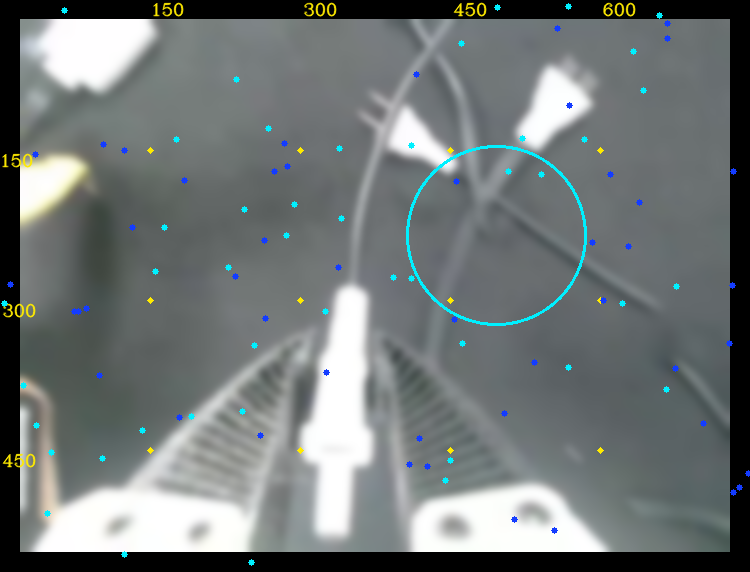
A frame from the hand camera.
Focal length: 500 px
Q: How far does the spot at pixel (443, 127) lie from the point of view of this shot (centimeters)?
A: 27.5 centimetres
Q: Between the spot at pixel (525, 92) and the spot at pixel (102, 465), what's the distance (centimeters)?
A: 29.6 centimetres
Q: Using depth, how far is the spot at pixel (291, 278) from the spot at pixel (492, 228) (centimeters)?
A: 11.0 centimetres
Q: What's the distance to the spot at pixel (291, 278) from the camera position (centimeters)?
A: 26.6 centimetres
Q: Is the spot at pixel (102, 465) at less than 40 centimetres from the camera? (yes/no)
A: yes
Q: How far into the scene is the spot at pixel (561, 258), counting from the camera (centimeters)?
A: 26.8 centimetres
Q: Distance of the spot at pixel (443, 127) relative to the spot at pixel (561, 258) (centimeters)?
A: 9.5 centimetres
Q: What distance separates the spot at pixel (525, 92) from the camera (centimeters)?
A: 27.8 centimetres
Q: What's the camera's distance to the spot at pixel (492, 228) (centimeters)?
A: 26.9 centimetres
